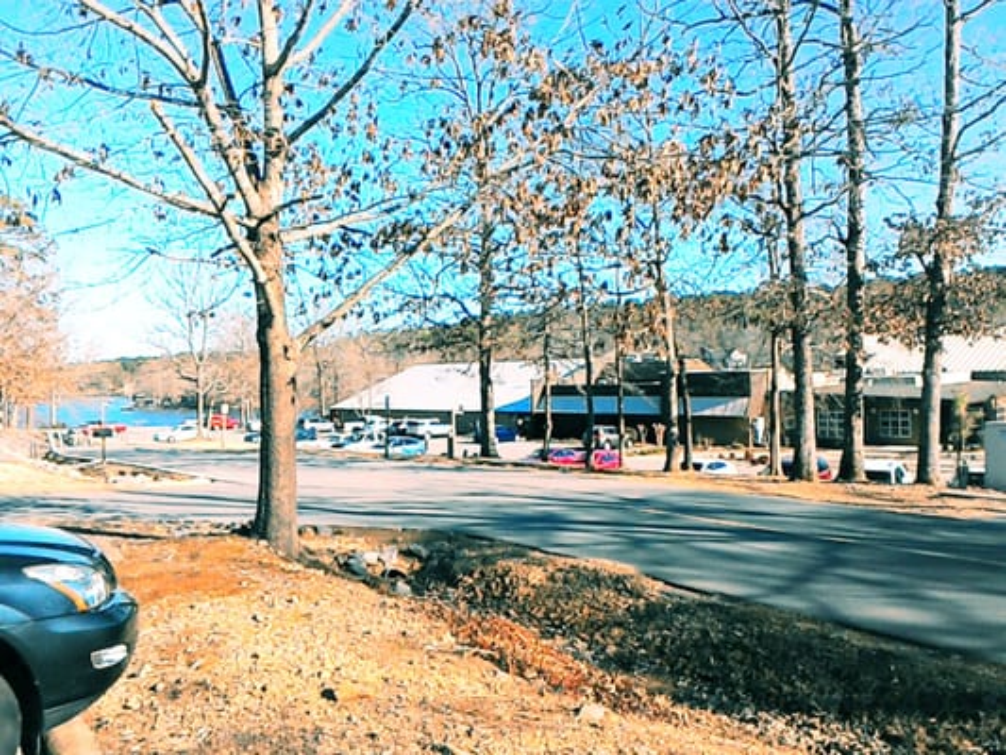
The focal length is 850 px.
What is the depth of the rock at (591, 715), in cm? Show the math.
Edges: (576, 712), (608, 712)
Real size ≈ 17.2 cm
Apparent size = 608 - 576 = 32 px
Depth = focal length · real size / apparent size = 850 · 17.2 / 32 = 456.9 cm
